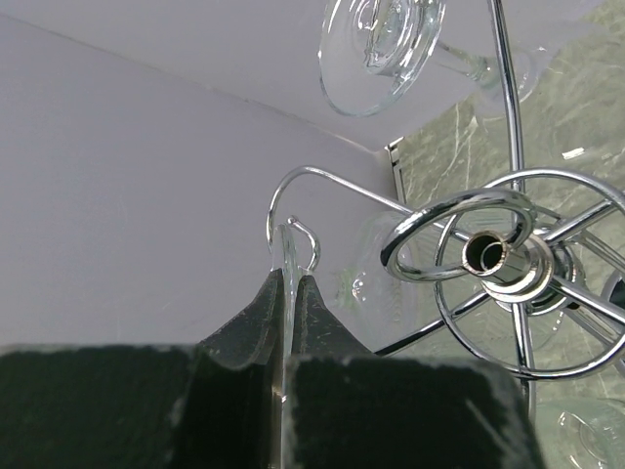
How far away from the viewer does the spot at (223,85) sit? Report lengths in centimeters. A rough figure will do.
about 51 cm

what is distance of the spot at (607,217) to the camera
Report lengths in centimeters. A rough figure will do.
about 36 cm

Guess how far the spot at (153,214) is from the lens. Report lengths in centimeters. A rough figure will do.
about 41 cm

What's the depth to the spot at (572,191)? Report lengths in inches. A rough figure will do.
about 15 in

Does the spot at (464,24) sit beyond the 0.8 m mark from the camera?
no

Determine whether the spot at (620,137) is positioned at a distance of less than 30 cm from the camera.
no

